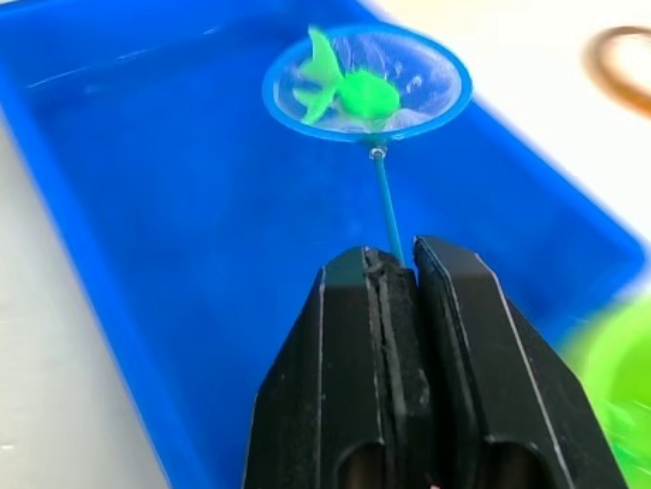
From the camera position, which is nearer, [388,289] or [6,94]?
[388,289]

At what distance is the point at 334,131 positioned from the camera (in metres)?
0.193

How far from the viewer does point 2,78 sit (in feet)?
0.875

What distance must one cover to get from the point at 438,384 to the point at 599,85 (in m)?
0.416

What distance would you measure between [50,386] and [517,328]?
24.4 centimetres

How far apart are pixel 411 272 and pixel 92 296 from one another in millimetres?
153

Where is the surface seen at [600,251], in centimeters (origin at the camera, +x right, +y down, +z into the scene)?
(11.6, 0.3, 22.7)

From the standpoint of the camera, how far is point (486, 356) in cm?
6.2

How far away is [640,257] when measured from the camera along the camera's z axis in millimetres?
216

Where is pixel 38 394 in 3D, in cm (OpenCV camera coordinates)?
(-12.5, 6.5, 25.3)

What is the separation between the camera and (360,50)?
0.685 ft

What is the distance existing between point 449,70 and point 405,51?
0.063 feet

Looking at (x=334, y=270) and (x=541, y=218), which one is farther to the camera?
(x=541, y=218)

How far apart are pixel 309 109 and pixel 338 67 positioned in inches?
0.83

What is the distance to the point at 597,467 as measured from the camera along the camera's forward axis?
56mm

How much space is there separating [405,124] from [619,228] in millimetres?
105

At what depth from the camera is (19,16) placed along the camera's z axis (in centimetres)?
29.7

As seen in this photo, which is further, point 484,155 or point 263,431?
point 484,155

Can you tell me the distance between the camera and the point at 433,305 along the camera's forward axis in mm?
71

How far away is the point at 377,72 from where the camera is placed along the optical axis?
203 millimetres

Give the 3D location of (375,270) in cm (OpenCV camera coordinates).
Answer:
(0.7, 0.3, 7.8)
